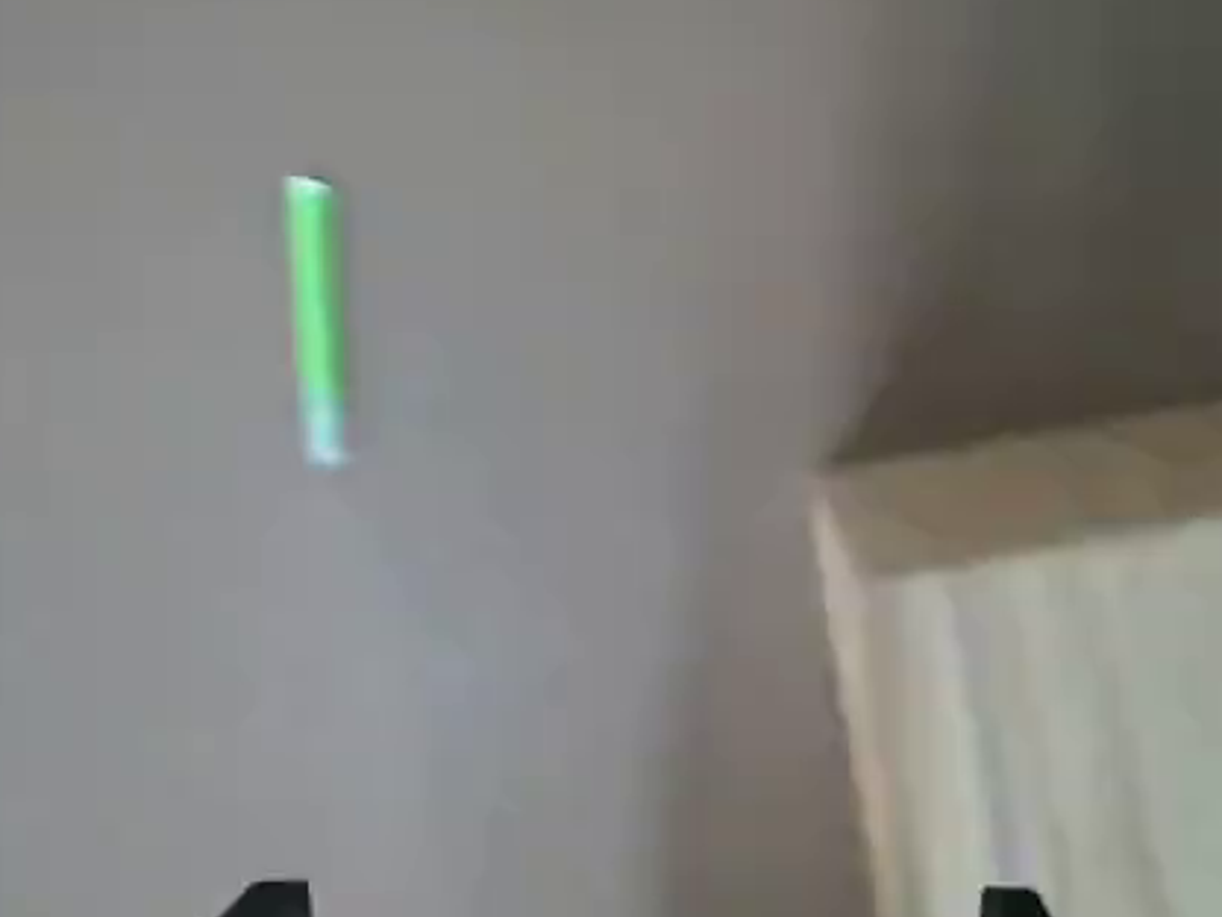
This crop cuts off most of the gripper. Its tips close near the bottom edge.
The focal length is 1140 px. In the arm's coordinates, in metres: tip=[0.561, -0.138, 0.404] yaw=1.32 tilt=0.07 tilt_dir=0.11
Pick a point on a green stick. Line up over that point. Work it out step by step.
Green stick: pixel (312, 313)
Spot straight below the gripper: (688, 478)
Offset right in the picture ~ -0.174 m
Offset up in the picture ~ 0.079 m
Picture right, in the arm's axes = (cos(yaw), sin(yaw)) = (cos(1.32), sin(1.32)) = (0.248, 0.969)
Picture up, in the arm's axes = (-sin(yaw), cos(yaw)) = (-0.969, 0.248)
Move = offset right * picture right + offset up * picture up = -0.174 * (0.248, 0.969) + 0.079 * (-0.969, 0.248) = (-0.120, -0.149) m
Target = tip + move = (0.561, -0.138) + (-0.120, -0.149) = (0.441, -0.287) m
Length of the move = sqrt((-0.120)**2 + (-0.149)**2) = 0.191 m
Lined up before the move (within 0.02 m)? 0.191 >= 0.02, so no
